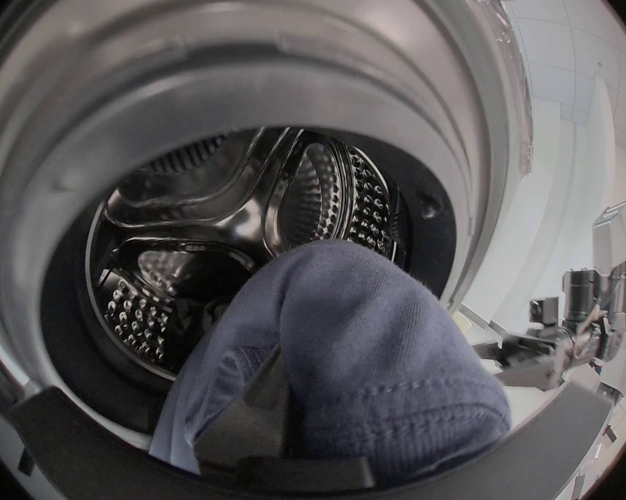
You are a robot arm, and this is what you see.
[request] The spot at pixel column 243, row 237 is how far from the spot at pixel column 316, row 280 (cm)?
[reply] approx 28.4 centimeters
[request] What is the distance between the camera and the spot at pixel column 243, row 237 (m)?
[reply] Approximately 0.338 meters.
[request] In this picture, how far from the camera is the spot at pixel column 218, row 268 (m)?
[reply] About 0.350 meters from the camera.
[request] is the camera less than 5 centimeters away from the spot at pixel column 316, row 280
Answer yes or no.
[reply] no
